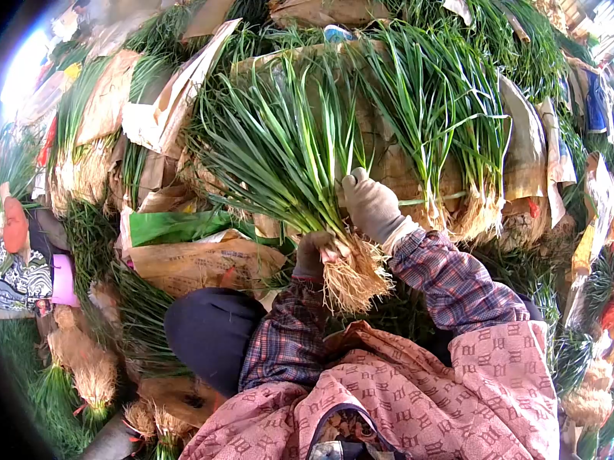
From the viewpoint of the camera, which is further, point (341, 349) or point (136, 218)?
point (136, 218)

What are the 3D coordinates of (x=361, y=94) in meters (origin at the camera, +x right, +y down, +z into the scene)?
(0.116, -0.314, 0.467)

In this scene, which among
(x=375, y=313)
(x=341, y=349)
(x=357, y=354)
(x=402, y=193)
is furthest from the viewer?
(x=375, y=313)

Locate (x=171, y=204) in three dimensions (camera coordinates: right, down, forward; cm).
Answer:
(-39.7, -7.4, 60.4)

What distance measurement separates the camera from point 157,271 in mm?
603

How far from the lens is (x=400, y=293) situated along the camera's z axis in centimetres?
63.5

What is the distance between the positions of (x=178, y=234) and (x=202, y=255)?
0.095 m

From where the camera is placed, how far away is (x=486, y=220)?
43.4 cm

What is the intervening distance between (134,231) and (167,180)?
168 millimetres

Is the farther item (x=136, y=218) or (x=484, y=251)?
(x=484, y=251)

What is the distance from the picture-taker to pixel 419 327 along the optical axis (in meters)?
0.585

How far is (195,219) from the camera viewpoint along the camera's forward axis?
1.823 ft

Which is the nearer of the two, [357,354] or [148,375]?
[357,354]

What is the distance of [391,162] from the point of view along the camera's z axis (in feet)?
1.517

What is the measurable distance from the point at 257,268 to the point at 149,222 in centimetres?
33.7

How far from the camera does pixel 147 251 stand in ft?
1.715

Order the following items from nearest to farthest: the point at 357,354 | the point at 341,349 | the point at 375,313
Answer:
1. the point at 357,354
2. the point at 341,349
3. the point at 375,313

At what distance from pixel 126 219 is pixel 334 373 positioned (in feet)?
1.901

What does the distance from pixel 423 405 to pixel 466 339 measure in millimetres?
111

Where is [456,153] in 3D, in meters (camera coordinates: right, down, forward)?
(0.343, -0.181, 0.448)

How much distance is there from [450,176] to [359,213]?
277 millimetres

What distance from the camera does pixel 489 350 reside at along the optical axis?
18.9 cm

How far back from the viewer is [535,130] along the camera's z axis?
371 mm
